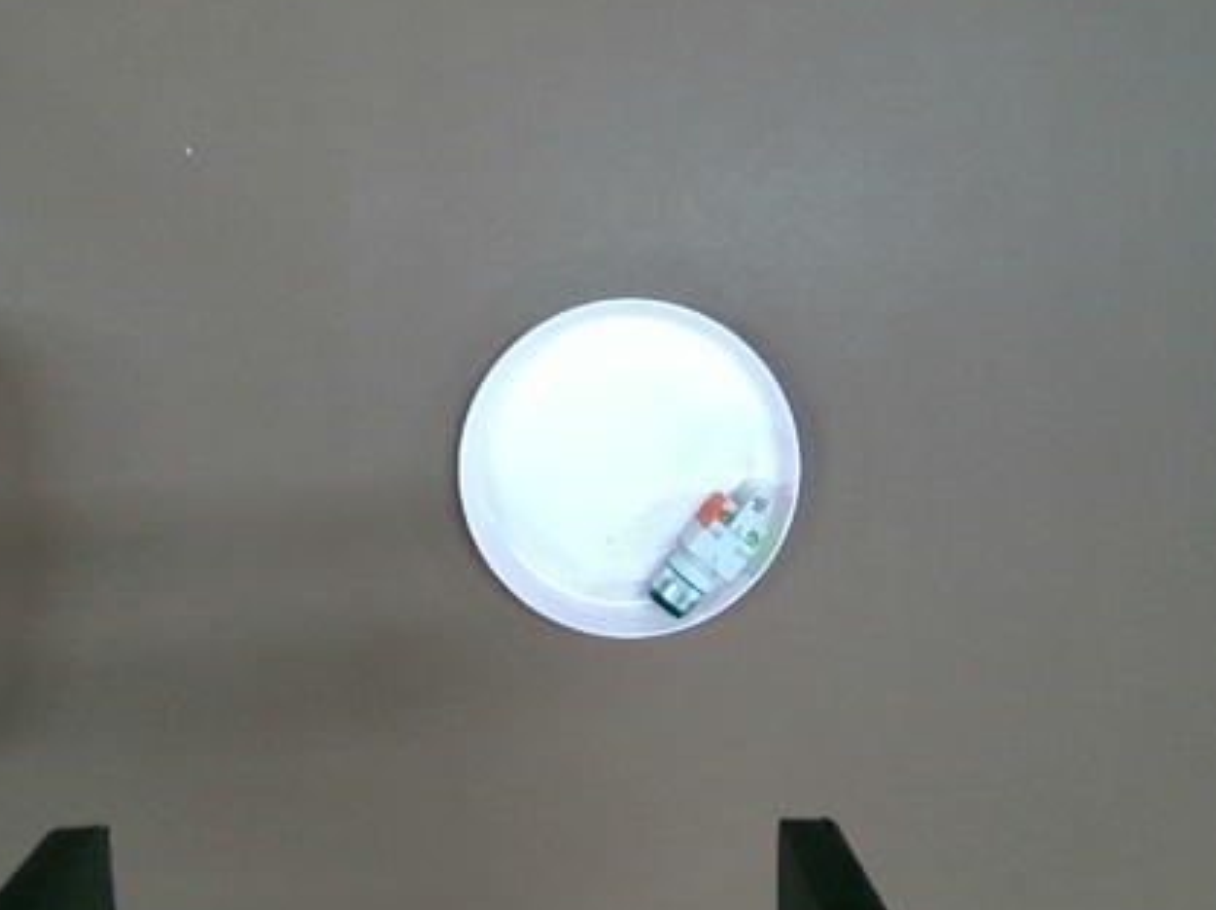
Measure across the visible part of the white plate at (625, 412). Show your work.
Actual size: about 18.2 cm
Opposite edges: (512, 587), (747, 351)
Size in the image = sqrt((747 - 512)^2 + (587 - 351)^2) = 333 px
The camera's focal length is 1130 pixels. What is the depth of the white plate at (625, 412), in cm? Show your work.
Distance = focal length * actual size / size in the image = 1130 * 18.2 / 333 = 61.8 cm
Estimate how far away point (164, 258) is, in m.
0.626
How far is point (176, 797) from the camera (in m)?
0.652
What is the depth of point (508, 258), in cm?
62.1
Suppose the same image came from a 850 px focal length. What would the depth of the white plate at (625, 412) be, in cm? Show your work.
Distance = focal length * actual size / size in the image = 850 * 18.2 / 333 = 46.5 cm
